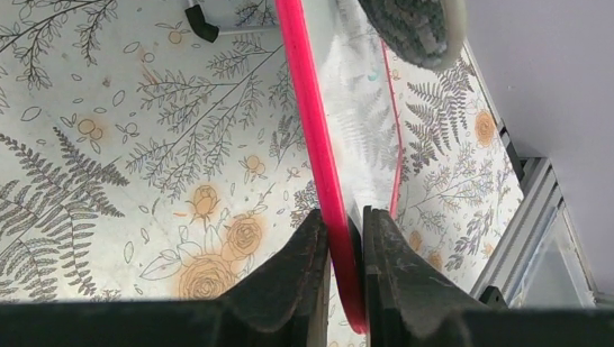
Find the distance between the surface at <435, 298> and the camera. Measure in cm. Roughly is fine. 8
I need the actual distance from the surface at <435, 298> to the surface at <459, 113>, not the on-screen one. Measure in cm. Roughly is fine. 46
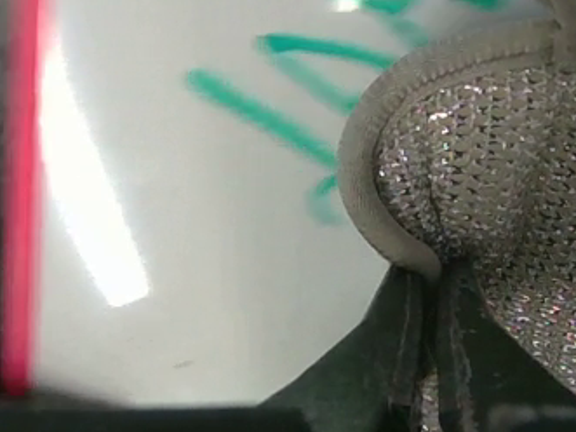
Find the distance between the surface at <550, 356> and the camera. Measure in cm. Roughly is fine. 13
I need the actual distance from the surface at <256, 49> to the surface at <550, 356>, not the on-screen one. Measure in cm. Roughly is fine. 8
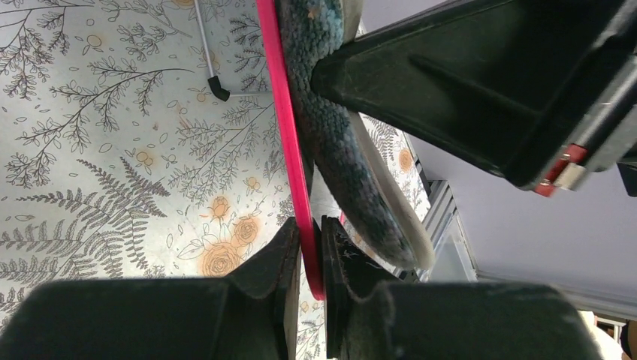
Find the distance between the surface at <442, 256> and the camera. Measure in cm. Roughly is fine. 65
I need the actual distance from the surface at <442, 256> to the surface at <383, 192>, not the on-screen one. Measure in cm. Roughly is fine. 59
